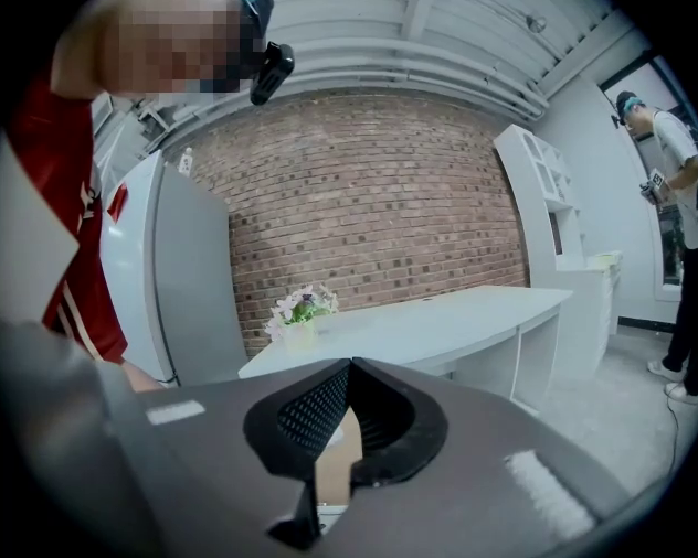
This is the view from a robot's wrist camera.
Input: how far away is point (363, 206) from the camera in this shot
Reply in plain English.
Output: The distance between the lens and point (363, 206) is 933 mm.
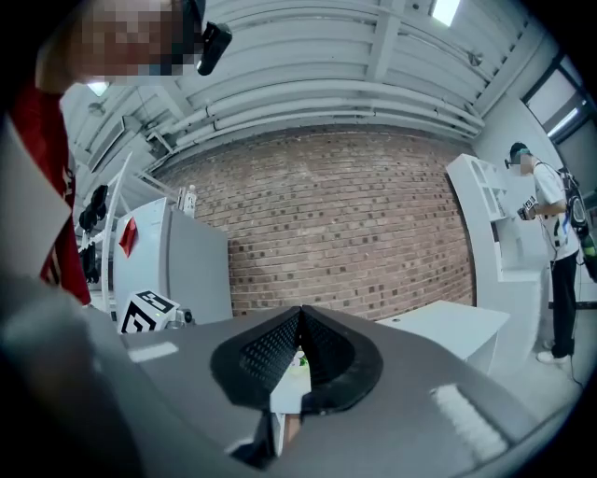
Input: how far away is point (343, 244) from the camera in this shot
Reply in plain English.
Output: The distance between the lens and point (343, 244) is 951 mm.
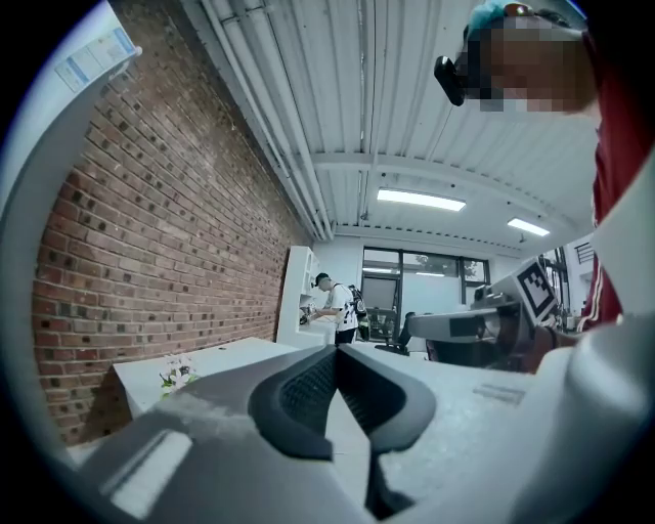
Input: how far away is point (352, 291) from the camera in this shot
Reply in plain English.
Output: The distance between the lens and point (352, 291) is 2211 mm.
